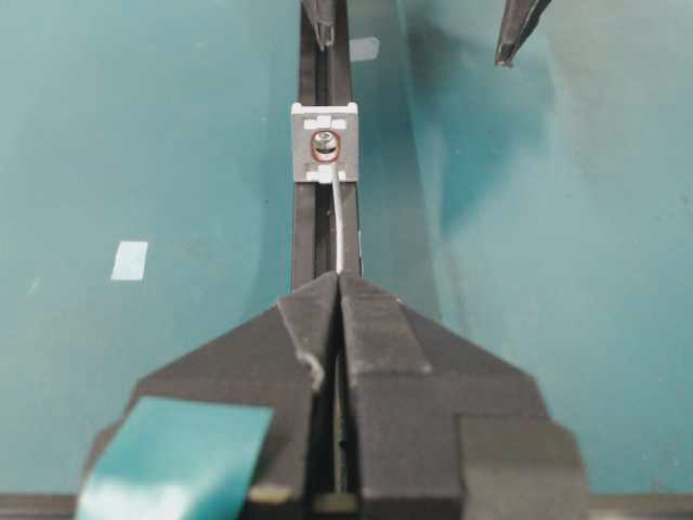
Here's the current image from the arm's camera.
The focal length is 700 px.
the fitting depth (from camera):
20.8 cm
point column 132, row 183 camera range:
27.1 cm
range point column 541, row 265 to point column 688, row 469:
8.0 cm
